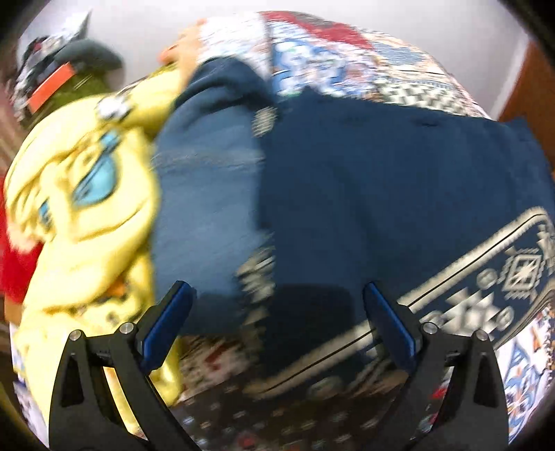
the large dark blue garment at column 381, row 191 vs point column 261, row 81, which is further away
point column 261, row 81
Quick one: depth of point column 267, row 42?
21.3cm
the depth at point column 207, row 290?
11.6cm
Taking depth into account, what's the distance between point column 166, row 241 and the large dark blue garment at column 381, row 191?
13.6cm
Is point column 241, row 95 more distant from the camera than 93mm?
yes
